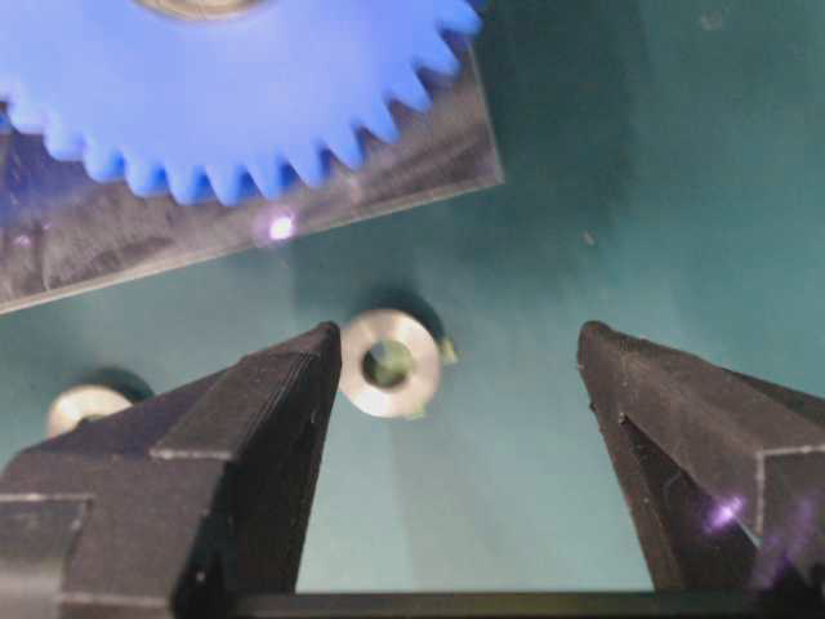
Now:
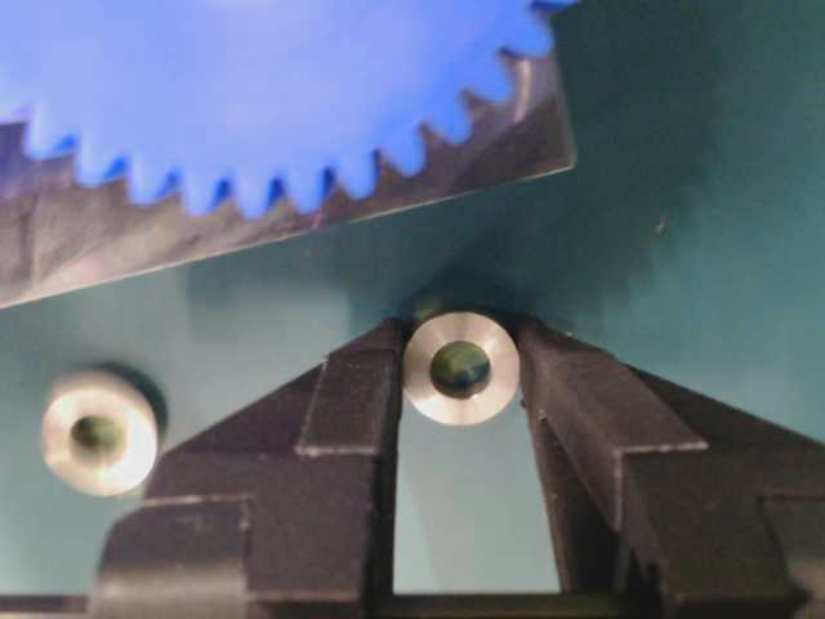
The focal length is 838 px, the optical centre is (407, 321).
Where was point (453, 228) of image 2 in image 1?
[406, 242]
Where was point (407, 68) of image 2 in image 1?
[339, 80]
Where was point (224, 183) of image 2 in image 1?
[200, 174]
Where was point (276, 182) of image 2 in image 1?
[240, 172]
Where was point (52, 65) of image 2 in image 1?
[66, 83]
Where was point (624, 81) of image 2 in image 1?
[545, 113]
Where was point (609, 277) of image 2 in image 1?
[542, 282]
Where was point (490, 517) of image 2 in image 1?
[449, 505]
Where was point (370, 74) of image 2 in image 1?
[311, 84]
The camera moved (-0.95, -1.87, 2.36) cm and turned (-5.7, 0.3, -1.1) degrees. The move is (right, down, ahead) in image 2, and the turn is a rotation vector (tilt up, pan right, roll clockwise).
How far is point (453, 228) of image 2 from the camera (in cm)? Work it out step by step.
Match in image 1: (406, 242)
Lens distortion: small
With the camera's turn undone = (406, 242) rotated by (5.7, -0.3, 1.1) degrees = (404, 157)
Disparity in y = 157 - 228 = -71 px
Pixels from centre = 157 - 321 = -164 px
Depth = (focal length * move down - pixels from centre * move ahead) / disparity = (838 * (-1.87) - (-164) * 2.36) / (-71) = (-1567.06 - (-387.04)) / (-71) = -1180.02 / (-71) = 16.6 cm
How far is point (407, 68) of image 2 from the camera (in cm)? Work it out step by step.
Match in image 1: (339, 80)
Lens distortion: small
With the camera's turn undone = (339, 80) rotated by (5.7, -0.3, 1.1) degrees = (338, -15)
Disparity in y = -15 - 68 = -83 px
Pixels from centre = -15 - 321 = -336 px
Depth = (focal length * move down - pixels from centre * move ahead) / disparity = (838 * (-1.87) - (-336) * 2.36) / (-83) = (-1567.06 - (-792.96)) / (-83) = -774.1 / (-83) = 9.3 cm
